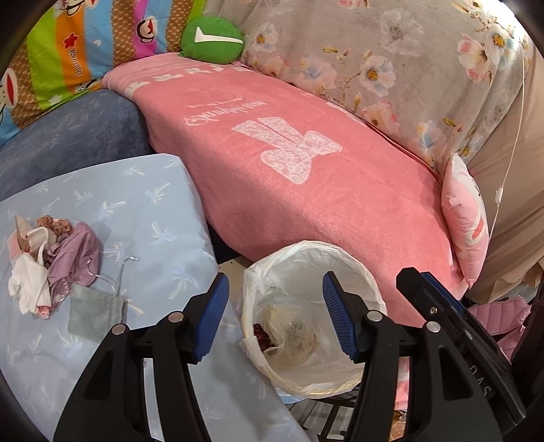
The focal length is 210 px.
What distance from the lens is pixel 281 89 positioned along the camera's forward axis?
2.468ft

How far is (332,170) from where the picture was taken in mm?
466

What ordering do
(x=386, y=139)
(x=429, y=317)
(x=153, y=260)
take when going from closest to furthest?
(x=429, y=317)
(x=153, y=260)
(x=386, y=139)

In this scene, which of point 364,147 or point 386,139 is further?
point 386,139

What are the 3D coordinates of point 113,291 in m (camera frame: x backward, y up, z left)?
(-0.210, -0.095, 0.225)

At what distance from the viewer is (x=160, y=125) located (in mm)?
468

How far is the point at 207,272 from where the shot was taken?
28.2 centimetres

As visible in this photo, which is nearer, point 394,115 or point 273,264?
point 273,264

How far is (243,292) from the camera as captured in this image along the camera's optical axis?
10.48 inches

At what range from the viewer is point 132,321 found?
0.653 feet

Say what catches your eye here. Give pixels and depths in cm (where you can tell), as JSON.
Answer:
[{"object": "plush pink blanket", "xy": [289, 190], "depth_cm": 38.0}, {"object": "flat grey-green pouch", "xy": [97, 315]}, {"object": "smooth pale-blue palm-print sheet", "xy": [143, 204], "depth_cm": 30.7}, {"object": "round bin", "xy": [371, 289], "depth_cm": 33.5}, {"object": "round green cushion", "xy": [211, 39]}]

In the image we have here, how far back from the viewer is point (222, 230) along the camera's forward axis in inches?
19.94

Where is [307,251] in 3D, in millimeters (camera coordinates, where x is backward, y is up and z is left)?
(-354, -50, -52)

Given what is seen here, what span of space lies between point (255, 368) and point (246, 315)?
74mm

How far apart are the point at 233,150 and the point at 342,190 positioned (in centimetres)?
24.5

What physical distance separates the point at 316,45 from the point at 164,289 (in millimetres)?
1011

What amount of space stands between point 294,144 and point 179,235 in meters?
0.336

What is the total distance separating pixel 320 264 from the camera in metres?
0.384
